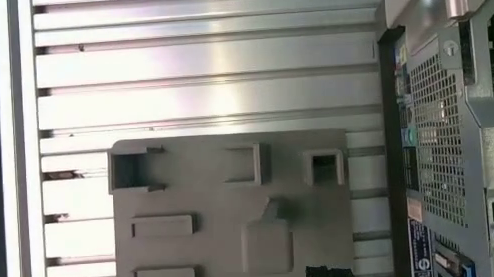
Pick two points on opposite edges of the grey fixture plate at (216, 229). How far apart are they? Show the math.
Actual size ~ 21.6 cm
Edges: (115, 252), (353, 234)
Size in pixels = sqrt((353 - 115)**2 + (252 - 234)**2) = 239 px
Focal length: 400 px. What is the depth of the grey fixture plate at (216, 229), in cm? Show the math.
Distance from the camera = focal length * actual size / size in pixels = 400 * 21.6 / 239 = 36.2 cm
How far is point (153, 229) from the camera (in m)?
0.351
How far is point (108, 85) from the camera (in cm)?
37.2
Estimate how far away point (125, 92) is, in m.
0.370
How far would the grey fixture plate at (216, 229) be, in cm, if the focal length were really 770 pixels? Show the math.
Distance from the camera = focal length * actual size / size in pixels = 770 * 21.6 / 239 = 69.6 cm
